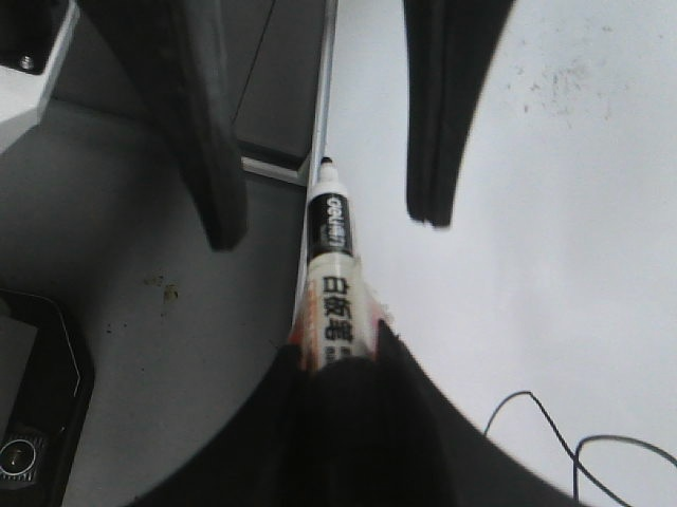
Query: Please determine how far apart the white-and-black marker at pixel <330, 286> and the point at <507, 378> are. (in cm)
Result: 25.9
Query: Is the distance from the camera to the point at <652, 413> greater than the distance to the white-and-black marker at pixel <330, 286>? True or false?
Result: True
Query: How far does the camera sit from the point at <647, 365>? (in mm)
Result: 306
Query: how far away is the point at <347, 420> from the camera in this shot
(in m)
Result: 0.084
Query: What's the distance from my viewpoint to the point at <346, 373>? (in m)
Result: 0.097
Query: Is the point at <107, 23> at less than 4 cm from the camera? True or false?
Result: False
